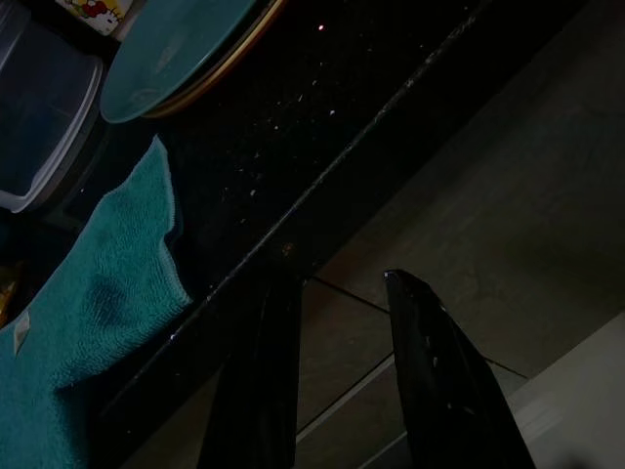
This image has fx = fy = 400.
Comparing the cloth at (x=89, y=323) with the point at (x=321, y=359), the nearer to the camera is the cloth at (x=89, y=323).
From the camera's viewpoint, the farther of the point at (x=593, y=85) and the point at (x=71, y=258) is the point at (x=71, y=258).
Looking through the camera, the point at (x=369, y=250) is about 0.237 m away.
